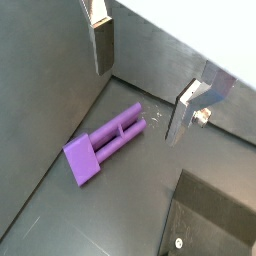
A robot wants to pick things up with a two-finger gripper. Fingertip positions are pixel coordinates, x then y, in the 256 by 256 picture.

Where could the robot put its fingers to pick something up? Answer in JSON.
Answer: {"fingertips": [[100, 125], [125, 161]]}

